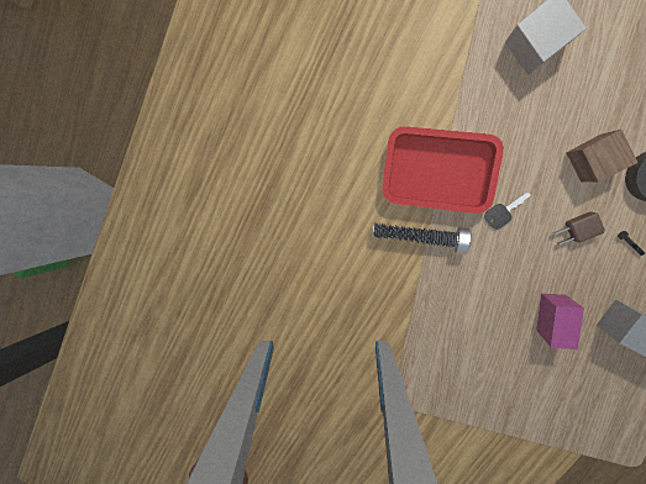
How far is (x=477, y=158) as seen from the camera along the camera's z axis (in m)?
0.37

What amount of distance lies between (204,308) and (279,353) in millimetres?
127

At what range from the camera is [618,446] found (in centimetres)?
38.4

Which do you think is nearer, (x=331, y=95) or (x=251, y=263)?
(x=331, y=95)

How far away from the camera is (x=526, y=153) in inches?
13.97

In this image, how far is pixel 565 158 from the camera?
13.63 inches

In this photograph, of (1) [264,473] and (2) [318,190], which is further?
(1) [264,473]

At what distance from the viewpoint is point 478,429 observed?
0.43 metres

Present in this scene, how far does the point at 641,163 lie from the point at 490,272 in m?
0.18

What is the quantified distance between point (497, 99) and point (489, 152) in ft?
0.18

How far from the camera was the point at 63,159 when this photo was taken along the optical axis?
159.0cm

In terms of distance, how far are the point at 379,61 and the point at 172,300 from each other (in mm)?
425

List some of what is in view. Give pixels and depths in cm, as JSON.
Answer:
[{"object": "plug", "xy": [582, 227], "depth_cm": 33.9}, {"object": "block", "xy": [560, 321], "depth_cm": 33.7}, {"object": "key", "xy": [502, 212], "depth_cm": 36.8}, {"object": "tray", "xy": [442, 169], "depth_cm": 37.7}, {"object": "cube", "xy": [602, 157], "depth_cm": 30.7}, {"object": "bolt", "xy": [430, 236], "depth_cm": 37.4}]

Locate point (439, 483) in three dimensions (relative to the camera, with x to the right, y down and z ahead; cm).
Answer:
(16.3, 33.9, 45.5)

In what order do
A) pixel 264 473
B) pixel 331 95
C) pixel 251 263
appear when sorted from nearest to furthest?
pixel 331 95 < pixel 251 263 < pixel 264 473

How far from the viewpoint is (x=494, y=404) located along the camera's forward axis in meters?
0.41

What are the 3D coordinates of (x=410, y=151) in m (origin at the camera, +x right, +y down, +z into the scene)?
(0.102, -0.105, 0.383)

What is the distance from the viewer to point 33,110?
158.0 centimetres
